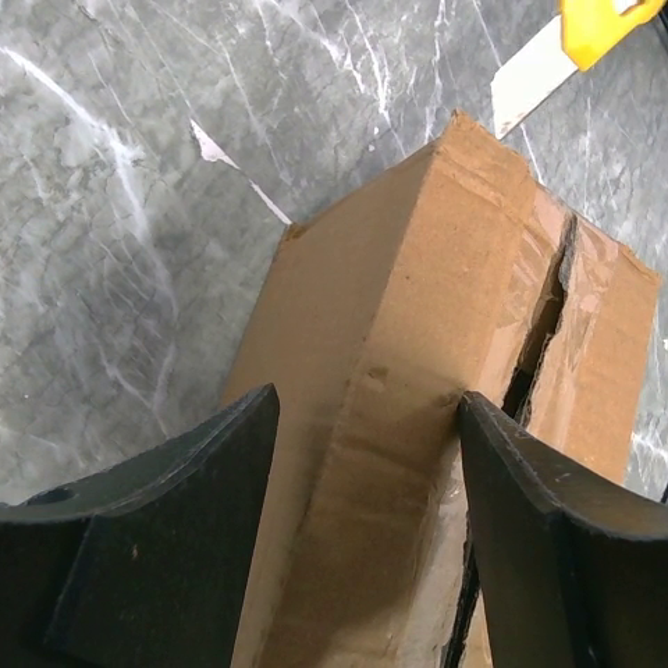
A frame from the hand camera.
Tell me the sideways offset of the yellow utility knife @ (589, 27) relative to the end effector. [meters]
Right 0.064 metres
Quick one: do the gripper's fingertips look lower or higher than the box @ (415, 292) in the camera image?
Lower
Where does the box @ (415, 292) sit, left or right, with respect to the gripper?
Right
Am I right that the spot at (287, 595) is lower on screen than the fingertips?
Yes
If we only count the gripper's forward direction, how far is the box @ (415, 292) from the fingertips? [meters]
0.018 metres
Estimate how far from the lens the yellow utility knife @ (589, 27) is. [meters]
0.158 metres
